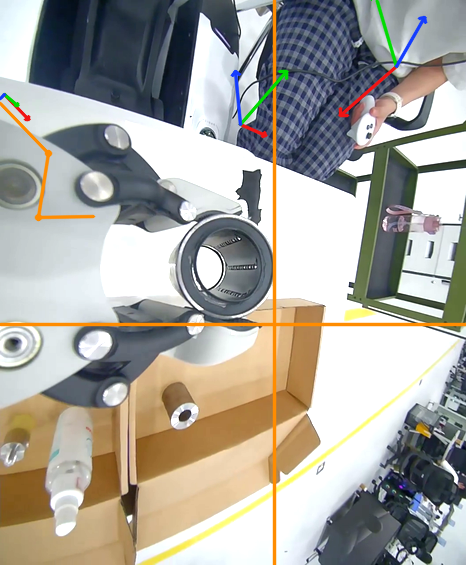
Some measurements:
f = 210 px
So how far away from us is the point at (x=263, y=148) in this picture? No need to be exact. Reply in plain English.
Close to 0.5 m.
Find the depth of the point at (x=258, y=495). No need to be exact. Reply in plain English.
Depth: 1.4 m.
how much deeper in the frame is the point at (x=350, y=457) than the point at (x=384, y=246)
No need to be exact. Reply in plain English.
Looks like 1.3 m.
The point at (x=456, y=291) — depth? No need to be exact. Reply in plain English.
The camera is 0.6 m from the point at (x=456, y=291).
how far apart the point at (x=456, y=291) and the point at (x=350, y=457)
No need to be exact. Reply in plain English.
roughly 2.7 m
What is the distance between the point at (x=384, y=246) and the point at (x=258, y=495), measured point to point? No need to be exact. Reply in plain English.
Somewhere around 1.9 m.
